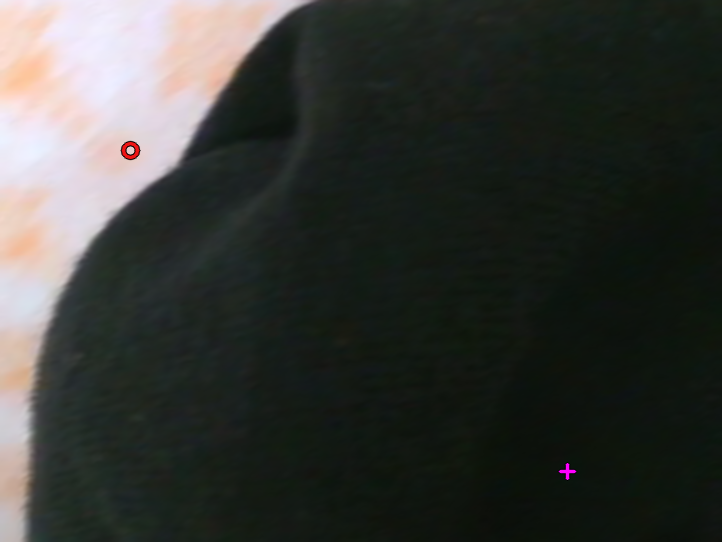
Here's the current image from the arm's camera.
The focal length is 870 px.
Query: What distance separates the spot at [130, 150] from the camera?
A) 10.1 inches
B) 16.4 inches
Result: B
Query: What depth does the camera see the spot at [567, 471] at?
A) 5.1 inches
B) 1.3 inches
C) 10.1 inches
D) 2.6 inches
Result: D
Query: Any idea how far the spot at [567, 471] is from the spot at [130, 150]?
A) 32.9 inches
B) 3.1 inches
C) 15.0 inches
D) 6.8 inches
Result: C
